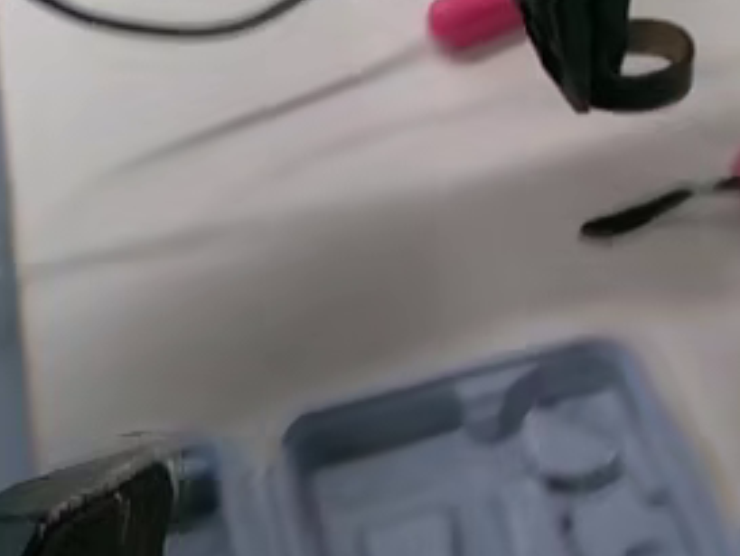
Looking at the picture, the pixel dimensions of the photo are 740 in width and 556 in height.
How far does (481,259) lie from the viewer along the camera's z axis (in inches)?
15.32

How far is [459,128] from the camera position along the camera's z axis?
1.432ft

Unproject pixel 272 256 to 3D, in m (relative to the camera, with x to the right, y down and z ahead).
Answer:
(-0.035, -0.008, 0.402)

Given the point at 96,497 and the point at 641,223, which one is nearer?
the point at 96,497

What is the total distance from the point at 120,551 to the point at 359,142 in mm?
359

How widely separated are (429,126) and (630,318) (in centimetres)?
12.5

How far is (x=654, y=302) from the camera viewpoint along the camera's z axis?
36.7 centimetres

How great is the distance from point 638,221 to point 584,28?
3.65 inches

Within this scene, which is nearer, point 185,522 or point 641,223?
point 185,522

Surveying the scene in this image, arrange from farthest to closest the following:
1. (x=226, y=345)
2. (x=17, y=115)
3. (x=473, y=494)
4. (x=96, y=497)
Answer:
(x=17, y=115), (x=226, y=345), (x=473, y=494), (x=96, y=497)

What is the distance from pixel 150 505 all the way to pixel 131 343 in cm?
29.5

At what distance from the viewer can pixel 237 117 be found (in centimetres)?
45.5

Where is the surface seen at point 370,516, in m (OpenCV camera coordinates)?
(0.000, 0.072, 0.319)

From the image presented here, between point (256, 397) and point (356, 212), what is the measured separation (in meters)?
0.09

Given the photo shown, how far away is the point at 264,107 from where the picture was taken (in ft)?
1.50

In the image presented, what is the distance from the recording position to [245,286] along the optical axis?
395mm

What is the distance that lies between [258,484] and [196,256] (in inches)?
4.49

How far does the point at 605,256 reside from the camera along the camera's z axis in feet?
1.26

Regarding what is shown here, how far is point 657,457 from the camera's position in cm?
31.2

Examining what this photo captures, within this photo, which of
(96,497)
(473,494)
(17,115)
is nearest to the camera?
(96,497)

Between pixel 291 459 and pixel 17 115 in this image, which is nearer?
pixel 291 459

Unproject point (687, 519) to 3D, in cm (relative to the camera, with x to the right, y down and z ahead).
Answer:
(9.2, 6.9, 29.7)

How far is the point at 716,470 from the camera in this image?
0.32 m
